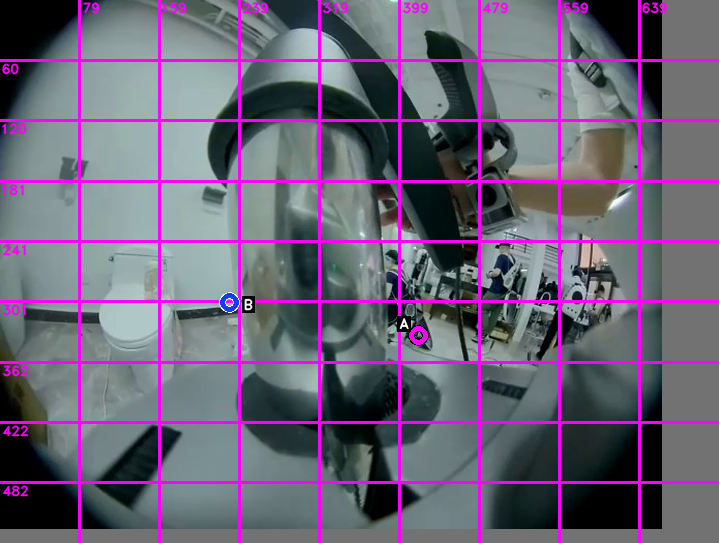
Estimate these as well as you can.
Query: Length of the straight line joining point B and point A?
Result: around 2.01 m
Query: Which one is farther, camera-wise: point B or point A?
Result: point A
